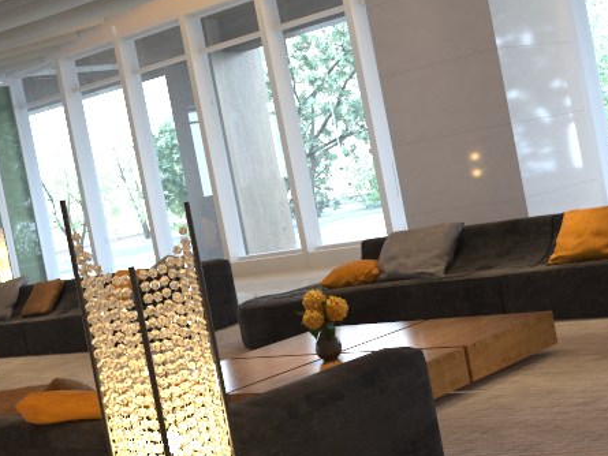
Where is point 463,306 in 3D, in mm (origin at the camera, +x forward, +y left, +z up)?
(7695, -1011, -496)

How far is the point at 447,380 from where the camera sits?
553 centimetres

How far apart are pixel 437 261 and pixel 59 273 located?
37.8 ft

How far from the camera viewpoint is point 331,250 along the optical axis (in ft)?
48.2

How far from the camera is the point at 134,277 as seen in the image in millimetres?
2285

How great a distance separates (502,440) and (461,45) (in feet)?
19.6

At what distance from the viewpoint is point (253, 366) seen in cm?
628

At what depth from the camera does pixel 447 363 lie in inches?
218

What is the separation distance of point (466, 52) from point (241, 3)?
582 centimetres

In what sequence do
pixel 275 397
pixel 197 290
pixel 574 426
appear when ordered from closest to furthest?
pixel 197 290
pixel 275 397
pixel 574 426

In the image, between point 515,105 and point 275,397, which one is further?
point 515,105

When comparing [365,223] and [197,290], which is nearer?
[197,290]

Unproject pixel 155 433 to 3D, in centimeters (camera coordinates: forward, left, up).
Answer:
(231, 28, -39)

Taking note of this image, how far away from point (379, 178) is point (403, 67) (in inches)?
141

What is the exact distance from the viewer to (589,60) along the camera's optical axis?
12.2m

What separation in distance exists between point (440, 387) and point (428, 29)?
213 inches

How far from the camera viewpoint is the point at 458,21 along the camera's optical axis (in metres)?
10.1

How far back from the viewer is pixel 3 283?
40.5 feet

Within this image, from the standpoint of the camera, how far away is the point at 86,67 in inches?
690

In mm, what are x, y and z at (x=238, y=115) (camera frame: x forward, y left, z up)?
(15675, 852, 1463)

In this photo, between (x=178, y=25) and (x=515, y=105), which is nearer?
(x=515, y=105)

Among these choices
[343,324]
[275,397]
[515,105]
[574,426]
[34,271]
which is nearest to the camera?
[275,397]

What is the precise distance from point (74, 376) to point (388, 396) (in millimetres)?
5809
